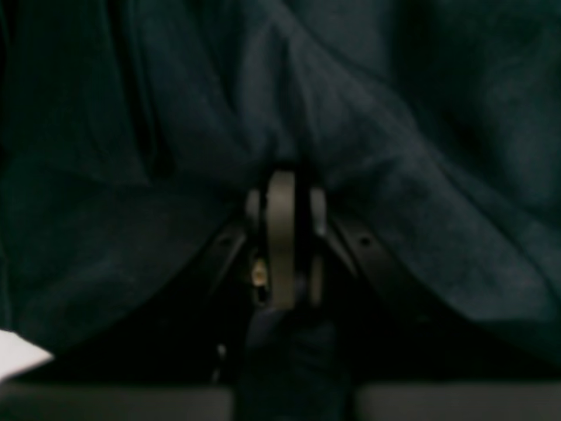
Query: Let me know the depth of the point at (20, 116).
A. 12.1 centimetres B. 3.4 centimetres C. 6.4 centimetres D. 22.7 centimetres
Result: A.
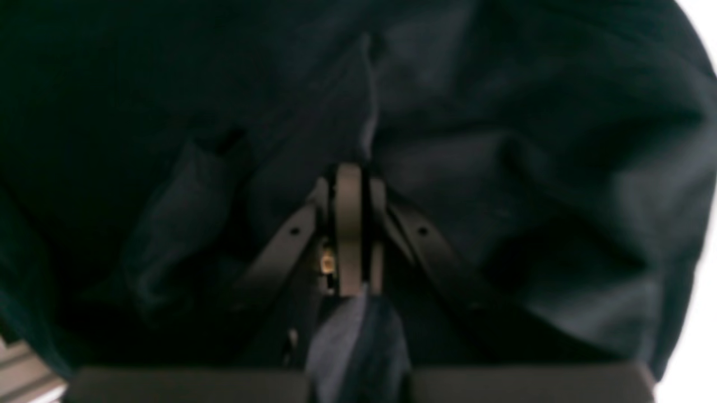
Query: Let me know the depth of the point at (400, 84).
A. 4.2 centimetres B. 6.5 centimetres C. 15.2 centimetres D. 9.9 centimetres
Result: C.
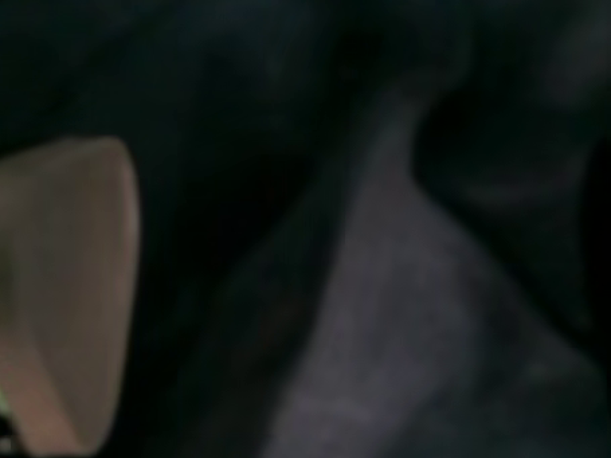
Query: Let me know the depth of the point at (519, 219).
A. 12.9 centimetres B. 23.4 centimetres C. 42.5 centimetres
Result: A.
